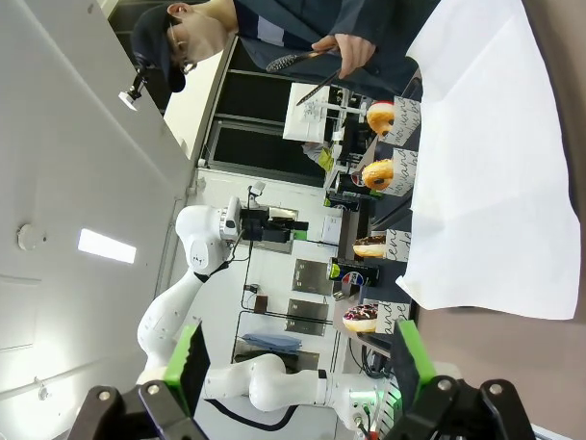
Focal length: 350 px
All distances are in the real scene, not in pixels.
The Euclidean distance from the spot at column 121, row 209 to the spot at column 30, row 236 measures 1.2 meters.
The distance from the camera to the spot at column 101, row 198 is 2.8 meters.
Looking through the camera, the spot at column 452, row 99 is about 0.4 meters away.
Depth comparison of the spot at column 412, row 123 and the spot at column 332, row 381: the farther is the spot at column 332, row 381.
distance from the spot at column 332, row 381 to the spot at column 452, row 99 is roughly 0.9 meters
